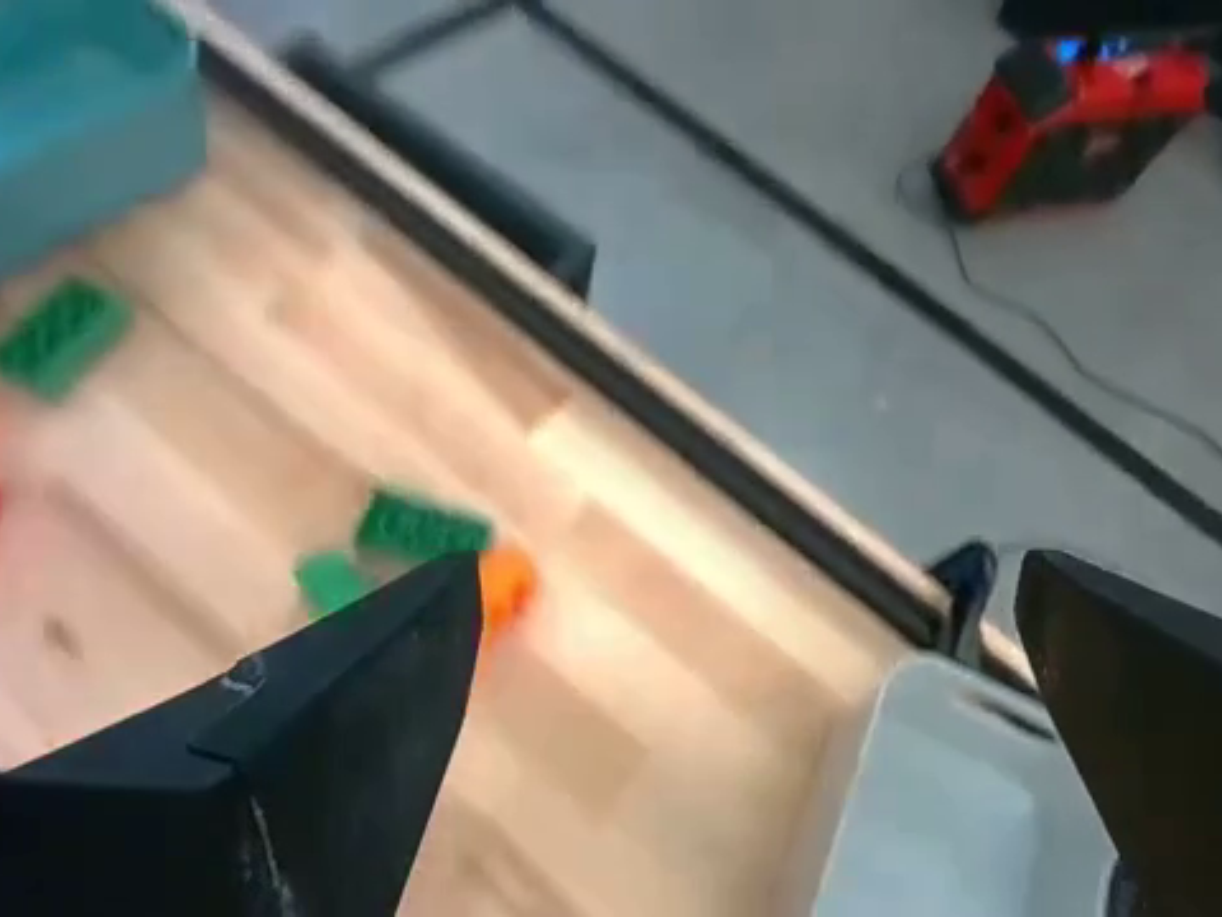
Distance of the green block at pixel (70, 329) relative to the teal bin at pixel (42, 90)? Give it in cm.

Looks like 19.7 centimetres.

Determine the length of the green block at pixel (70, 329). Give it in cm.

Estimated 6.5 centimetres.

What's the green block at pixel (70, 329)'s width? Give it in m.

Around 0.040 metres, I'd say.

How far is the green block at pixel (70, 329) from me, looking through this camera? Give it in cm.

Around 42.8 centimetres.

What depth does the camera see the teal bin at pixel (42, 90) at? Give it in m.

Approximately 0.509 metres.

